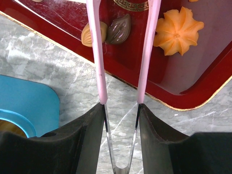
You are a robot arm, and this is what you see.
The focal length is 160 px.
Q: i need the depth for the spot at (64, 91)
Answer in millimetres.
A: 185 mm
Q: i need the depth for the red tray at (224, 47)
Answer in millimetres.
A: 146 mm
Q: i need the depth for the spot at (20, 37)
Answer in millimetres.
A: 161 mm
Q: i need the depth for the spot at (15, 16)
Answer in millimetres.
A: 135 mm
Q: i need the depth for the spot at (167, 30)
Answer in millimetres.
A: 135 mm
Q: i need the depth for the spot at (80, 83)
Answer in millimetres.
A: 179 mm
